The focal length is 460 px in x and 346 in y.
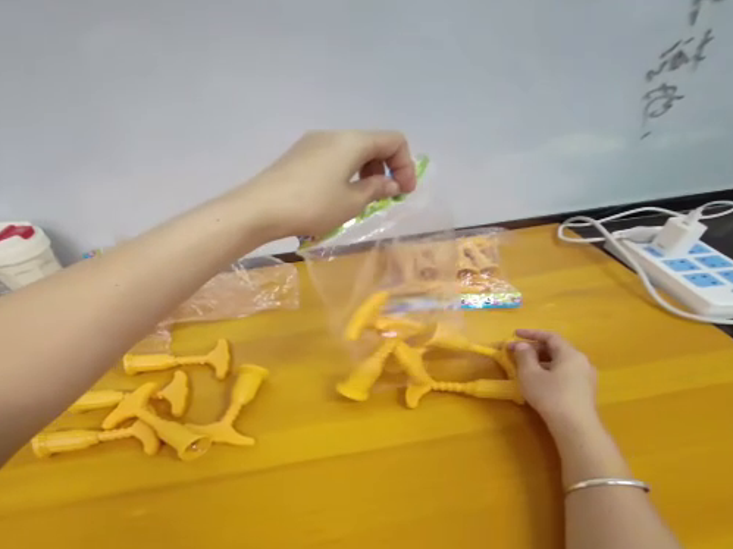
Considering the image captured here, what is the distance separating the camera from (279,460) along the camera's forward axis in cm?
36.9

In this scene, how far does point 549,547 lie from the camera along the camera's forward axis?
1.049 feet

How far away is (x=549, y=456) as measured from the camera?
0.40 meters

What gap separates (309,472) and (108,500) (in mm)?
170

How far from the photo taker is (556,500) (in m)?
0.36

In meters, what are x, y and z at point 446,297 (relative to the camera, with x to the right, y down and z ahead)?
(0.093, 0.039, 0.589)

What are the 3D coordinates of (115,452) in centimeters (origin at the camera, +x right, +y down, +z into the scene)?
(-23.8, 21.4, 37.4)

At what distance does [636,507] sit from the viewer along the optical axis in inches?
12.26

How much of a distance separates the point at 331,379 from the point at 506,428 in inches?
7.29

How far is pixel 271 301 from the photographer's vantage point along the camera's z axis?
582 millimetres

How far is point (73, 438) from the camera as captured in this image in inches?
15.16

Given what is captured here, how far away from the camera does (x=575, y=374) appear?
0.41m

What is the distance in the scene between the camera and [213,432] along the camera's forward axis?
15.71 inches

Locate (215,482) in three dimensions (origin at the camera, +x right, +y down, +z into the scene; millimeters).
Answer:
(-127, 228, 339)
